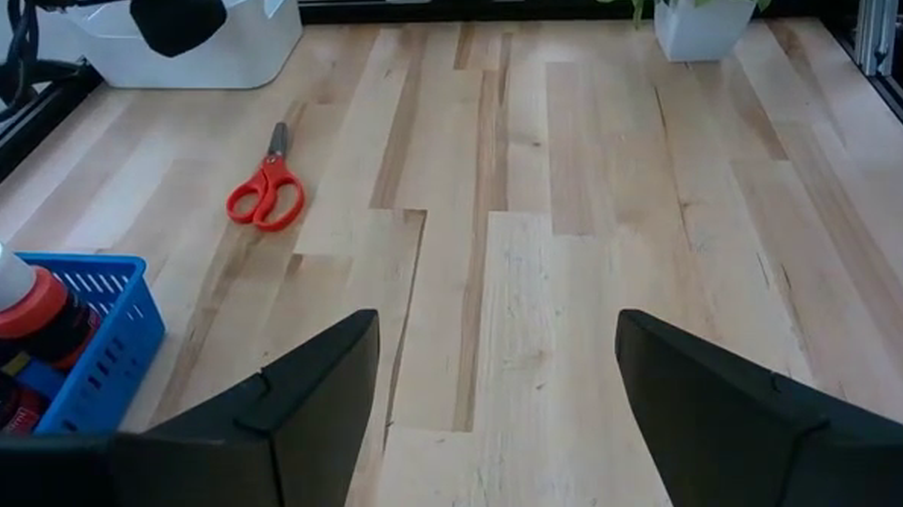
If a hand at the photo's centre reaches for the white bin @ column 237, row 61, does it go left or right? Answer: left
Assuming x increases rightward, does the red scissors @ column 261, row 187 have a smaller x-coordinate than the image's centre pixel? Answer: yes
